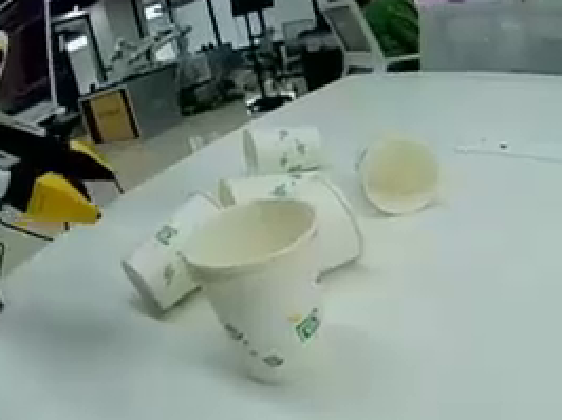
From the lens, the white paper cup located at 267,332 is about 0.234 m away.
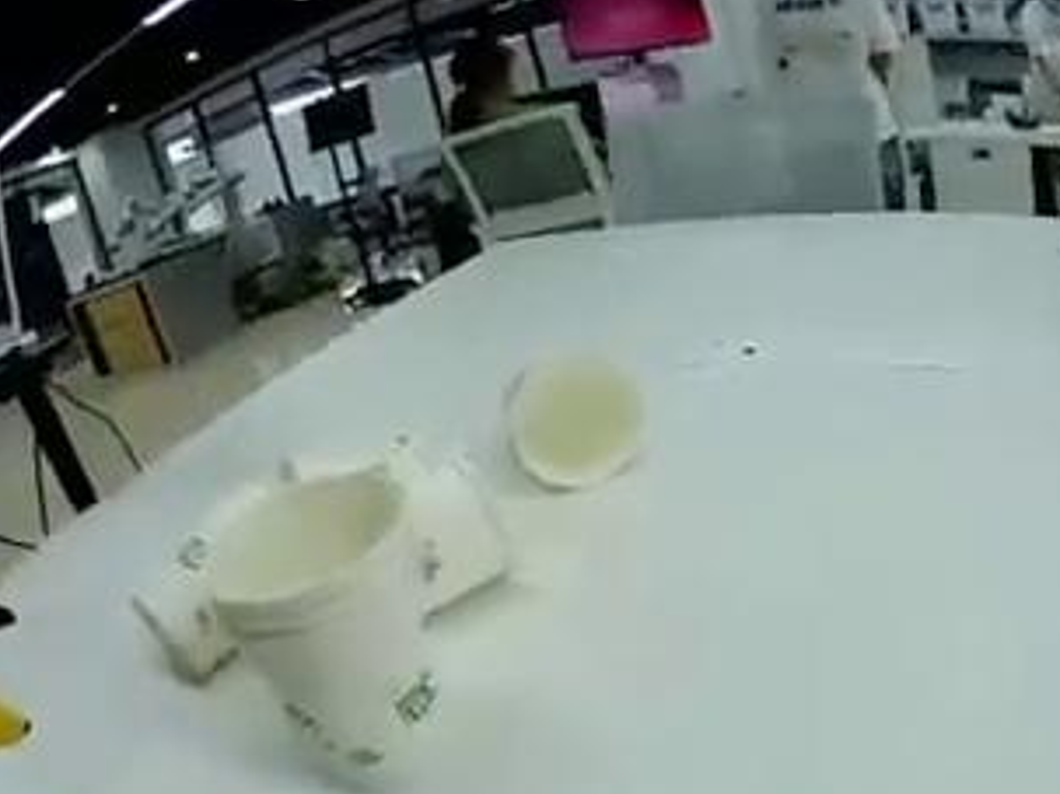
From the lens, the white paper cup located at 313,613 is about 0.212 m away.
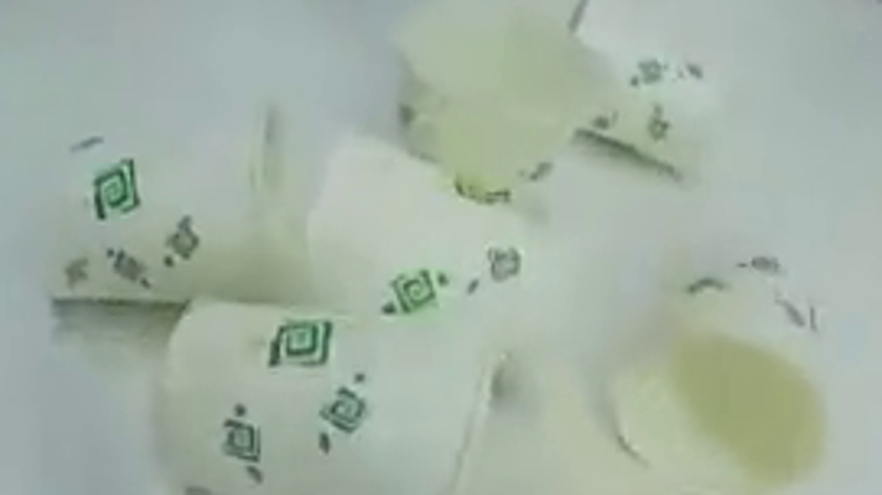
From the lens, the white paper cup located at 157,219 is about 0.197 m away.
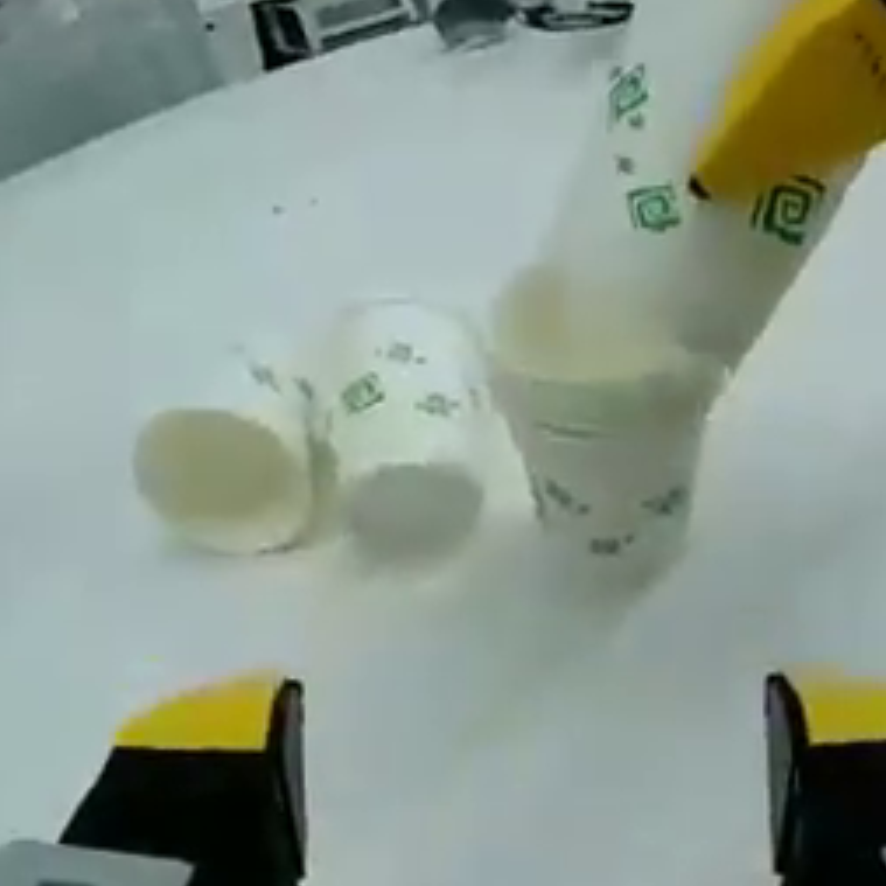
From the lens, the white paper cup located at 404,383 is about 0.276 m away.
